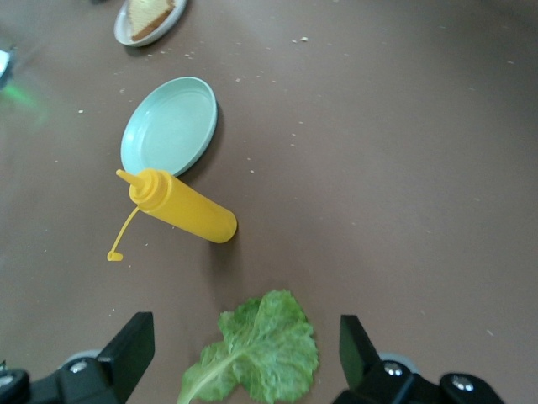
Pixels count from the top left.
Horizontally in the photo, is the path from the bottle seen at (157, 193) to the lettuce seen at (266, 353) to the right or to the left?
right

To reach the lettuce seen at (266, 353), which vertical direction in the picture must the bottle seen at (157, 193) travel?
down

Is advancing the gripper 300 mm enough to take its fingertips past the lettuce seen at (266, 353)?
yes

